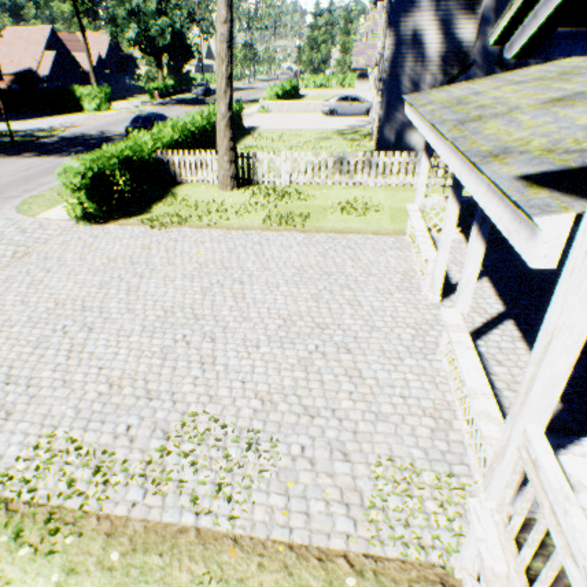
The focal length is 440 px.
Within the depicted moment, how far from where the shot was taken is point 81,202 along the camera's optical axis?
13.8 meters

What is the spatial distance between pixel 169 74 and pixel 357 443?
3093 inches

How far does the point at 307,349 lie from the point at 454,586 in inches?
172

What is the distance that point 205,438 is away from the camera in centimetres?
576

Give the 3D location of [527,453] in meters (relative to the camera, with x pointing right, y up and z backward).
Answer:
(1.74, -1.22, -3.33)

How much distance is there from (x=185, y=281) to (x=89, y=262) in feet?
9.91

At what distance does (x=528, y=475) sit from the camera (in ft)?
10.4

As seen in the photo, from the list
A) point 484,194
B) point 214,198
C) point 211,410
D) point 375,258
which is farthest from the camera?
point 214,198

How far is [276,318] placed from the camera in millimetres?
8835

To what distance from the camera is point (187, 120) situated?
958 inches

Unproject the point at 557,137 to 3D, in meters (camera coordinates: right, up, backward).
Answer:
(2.69, 1.55, -5.00)

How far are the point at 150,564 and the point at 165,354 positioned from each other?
3.94 m

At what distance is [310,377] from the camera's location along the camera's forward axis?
23.4 ft

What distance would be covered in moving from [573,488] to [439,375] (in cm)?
330

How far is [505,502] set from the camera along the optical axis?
142 inches

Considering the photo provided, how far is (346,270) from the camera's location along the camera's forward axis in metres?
11.0

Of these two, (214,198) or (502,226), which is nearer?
(502,226)

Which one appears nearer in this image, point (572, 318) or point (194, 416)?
point (572, 318)

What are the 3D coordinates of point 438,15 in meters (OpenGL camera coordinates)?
(6.09, 11.77, -21.17)

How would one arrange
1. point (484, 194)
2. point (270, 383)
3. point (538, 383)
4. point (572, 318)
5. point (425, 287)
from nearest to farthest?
point (572, 318) < point (538, 383) < point (484, 194) < point (270, 383) < point (425, 287)

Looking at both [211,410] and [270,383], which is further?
[270,383]

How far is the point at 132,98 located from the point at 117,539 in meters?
70.1

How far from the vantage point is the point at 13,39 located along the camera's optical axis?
168ft
